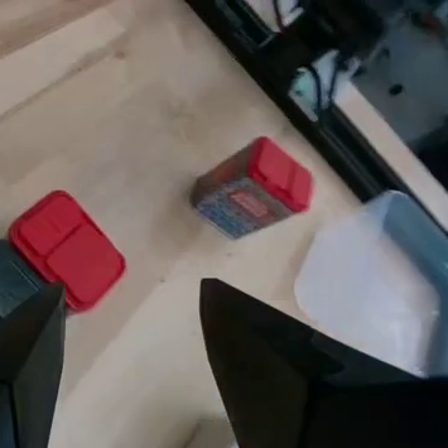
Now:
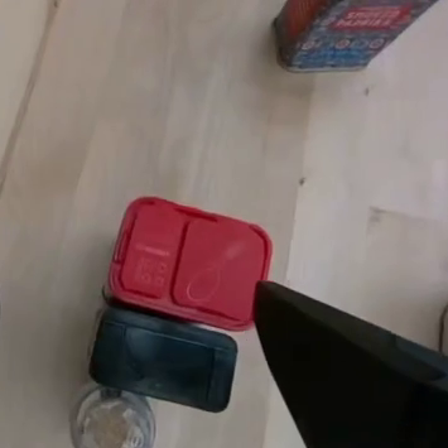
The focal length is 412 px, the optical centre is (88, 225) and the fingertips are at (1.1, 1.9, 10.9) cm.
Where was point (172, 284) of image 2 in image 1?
[49, 253]
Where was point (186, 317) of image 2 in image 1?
[47, 279]
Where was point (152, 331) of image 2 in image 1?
[19, 270]
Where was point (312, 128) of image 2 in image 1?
[187, 254]
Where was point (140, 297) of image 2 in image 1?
[26, 248]
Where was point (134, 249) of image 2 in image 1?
[39, 217]
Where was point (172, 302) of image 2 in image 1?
[44, 263]
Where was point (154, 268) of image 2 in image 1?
[44, 236]
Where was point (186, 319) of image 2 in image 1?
[46, 280]
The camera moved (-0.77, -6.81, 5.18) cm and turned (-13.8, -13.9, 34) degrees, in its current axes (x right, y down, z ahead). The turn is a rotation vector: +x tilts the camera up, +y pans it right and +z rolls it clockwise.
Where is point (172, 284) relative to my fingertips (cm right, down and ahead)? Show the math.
Match in image 1: (49, 253)
Lens distortion: small
Without the rotation = (49, 253) rotated by (13.8, 13.9, -34) degrees = (138, 146)
Parallax in y = 146 - 284 = -138 px
Pixels from centre = 146 - 225 = -79 px
Depth = (focal length * move down - pixels from centre * move ahead) / parallax = (412 * (-6.81) - (-79) * 5.18) / (-138) = (-2805.72 - (-409.22)) / (-138) = -2396.5 / (-138) = 17.4 cm
Right of the camera = (x - centre x) * depth / focal length = (172 - 88) * 17.4 / 412 = 3.5 cm
Down from the camera = (y - centre y) * depth / focal length = (284 - 225) * 17.4 / 412 = 2.5 cm
From the fingertips = (right, down, depth) - fingertips = (3.5, 2.5, 17.4) - (1.1, 1.9, 10.9) = (2.4, 0.6, 6.5) cm
Would closing now pinch that exact spot? no
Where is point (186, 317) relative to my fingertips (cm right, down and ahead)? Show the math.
Match in image 1: (47, 279)
Lens distortion: small
Without the rotation = (47, 279) rotated by (13.8, 13.9, -34) degrees = (151, 169)
Parallax in y = 169 - 317 = -148 px
Pixels from centre = 169 - 225 = -56 px
Depth = (focal length * move down - pixels from centre * move ahead) / parallax = (412 * (-6.81) - (-56) * 5.18) / (-148) = (-2805.72 - (-290.08)) / (-148) = -2515.64 / (-148) = 17.0 cm
Right of the camera = (x - centre x) * depth / focal length = (186 - 88) * 17.0 / 412 = 4.0 cm
Down from the camera = (y - centre y) * depth / focal length = (317 - 225) * 17.0 / 412 = 3.8 cm
From the fingertips = (right, down, depth) - fingertips = (4.0, 3.8, 17.0) - (1.1, 1.9, 10.9) = (2.9, 1.9, 6.1) cm
Would closing now pinch that exact spot? no
